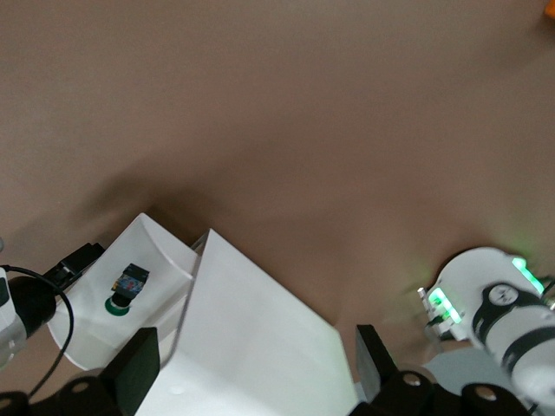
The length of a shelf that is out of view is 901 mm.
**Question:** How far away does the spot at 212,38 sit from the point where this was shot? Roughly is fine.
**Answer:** 46cm

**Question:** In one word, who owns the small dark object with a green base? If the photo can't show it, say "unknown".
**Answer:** Unknown

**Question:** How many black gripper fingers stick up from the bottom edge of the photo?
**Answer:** There are two black gripper fingers.

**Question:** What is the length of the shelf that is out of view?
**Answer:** It is 901 mm.

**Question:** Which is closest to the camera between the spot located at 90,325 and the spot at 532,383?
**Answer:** the spot at 532,383

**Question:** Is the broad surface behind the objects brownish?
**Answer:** Yes, it is brownish.

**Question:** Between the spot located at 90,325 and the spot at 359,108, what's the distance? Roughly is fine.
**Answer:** 55cm

